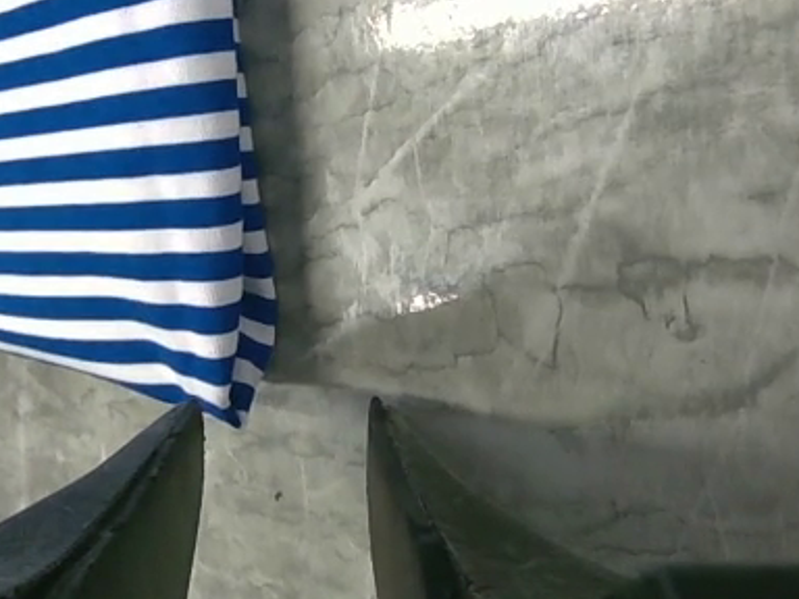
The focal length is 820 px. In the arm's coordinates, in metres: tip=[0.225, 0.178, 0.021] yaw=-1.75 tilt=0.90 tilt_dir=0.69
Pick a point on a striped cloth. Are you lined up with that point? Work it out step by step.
Striped cloth: at (11, 1)
Spot straight below the gripper: (335, 402)
Error right in the image ≈ -0.068 m
Error up in the image ≈ 0.074 m
Image right, in the arm's axes = (cos(yaw), sin(yaw)) = (cos(-1.75), sin(-1.75)) = (-0.178, -0.984)
Image up, in the arm's axes = (-sin(yaw), cos(yaw)) = (0.984, -0.178)
Move = error right · image right + error up · image up = -0.068 · (-0.178, -0.984) + 0.074 · (0.984, -0.178) = (0.085, 0.054) m
Goal = tip + move = (0.225, 0.178) + (0.085, 0.054) = (0.310, 0.232) m
Length of the move = √(0.085² + 0.054²) = 0.101 m
Lined up (within 0.02 m)? 0.101 ≥ 0.02, so no
